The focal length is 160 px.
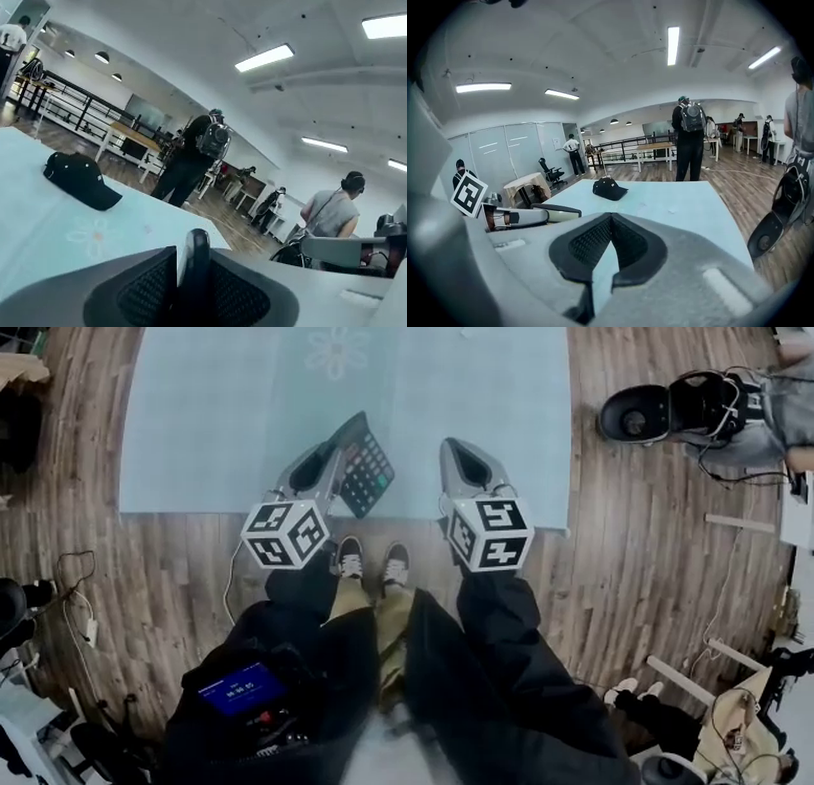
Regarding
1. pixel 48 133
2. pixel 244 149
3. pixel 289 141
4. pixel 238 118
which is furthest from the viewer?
pixel 244 149

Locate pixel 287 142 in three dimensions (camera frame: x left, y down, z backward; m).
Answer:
(-3.035, -0.754, -5.444)

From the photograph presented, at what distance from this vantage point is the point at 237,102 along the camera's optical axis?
4.332 m

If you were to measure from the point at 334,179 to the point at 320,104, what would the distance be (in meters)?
2.313

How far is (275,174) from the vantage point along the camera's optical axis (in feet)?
18.598

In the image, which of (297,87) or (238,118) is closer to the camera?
(297,87)

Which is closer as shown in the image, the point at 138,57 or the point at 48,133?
the point at 48,133

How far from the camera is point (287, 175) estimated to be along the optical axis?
5.300 m

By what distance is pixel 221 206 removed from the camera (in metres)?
4.737

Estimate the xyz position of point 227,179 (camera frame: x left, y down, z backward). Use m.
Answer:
(-0.973, 0.648, -6.324)

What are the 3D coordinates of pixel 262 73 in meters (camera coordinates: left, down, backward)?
(-1.494, -2.208, -3.563)

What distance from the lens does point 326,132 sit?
3760 mm

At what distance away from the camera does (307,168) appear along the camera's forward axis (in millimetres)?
4819

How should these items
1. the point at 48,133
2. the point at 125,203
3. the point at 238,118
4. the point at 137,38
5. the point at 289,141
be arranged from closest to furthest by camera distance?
the point at 125,203 < the point at 48,133 < the point at 137,38 < the point at 238,118 < the point at 289,141

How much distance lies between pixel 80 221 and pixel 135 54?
3.964 metres

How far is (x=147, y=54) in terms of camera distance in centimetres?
313.2

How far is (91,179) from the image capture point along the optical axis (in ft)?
1.478

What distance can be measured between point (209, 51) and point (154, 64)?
4.857 feet

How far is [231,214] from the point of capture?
4.643 metres

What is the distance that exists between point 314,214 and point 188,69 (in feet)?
12.697

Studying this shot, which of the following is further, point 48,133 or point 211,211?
point 211,211

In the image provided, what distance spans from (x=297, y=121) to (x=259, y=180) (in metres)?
2.624

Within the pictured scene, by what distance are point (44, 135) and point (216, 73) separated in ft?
13.319
